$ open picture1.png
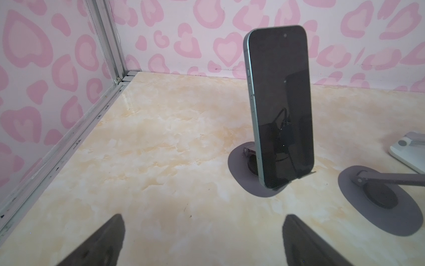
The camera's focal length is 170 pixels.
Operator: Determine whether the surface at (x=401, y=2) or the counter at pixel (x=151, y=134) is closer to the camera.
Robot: The counter at pixel (x=151, y=134)
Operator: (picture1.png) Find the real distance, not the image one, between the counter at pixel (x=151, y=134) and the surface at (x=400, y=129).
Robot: 450 millimeters
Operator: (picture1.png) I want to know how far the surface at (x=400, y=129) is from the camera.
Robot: 323 millimeters
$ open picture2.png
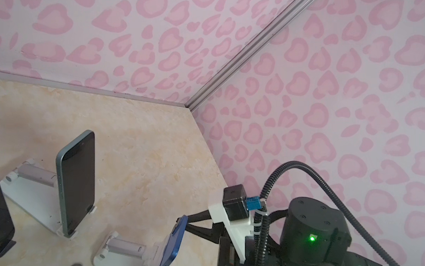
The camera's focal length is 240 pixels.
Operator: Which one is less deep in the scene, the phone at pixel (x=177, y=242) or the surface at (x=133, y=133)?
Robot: The phone at pixel (x=177, y=242)
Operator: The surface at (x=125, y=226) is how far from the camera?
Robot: 445 millimeters
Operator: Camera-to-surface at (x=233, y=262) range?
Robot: 296 millimeters
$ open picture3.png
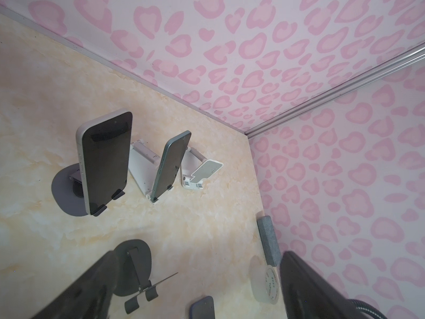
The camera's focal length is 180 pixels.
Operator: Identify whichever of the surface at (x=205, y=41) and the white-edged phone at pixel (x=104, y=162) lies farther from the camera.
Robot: The surface at (x=205, y=41)
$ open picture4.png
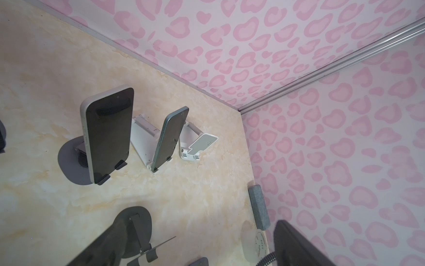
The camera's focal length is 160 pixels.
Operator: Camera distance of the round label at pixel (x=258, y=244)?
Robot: 571 millimeters
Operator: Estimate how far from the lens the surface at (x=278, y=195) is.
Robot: 772 millimeters
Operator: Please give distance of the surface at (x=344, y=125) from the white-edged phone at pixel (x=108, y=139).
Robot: 781 millimeters
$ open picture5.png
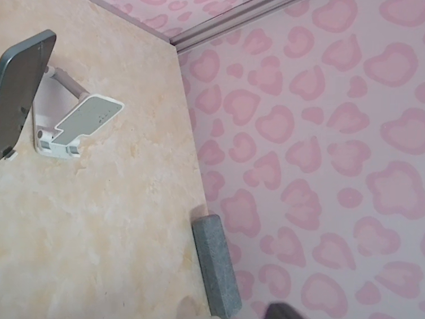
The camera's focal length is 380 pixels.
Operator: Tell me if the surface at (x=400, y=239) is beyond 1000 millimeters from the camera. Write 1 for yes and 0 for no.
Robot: 0
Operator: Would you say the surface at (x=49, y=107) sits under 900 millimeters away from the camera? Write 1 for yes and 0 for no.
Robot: 1
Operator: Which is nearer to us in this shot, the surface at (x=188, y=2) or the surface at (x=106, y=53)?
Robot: The surface at (x=106, y=53)
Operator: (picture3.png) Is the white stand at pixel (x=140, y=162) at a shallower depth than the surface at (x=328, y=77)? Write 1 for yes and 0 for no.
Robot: 1
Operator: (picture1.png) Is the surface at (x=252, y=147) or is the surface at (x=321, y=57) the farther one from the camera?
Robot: The surface at (x=321, y=57)
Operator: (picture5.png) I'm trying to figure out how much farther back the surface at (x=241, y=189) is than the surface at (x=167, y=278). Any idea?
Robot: 231 millimeters
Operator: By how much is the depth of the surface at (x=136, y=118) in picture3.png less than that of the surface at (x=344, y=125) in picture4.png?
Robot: 245 millimeters
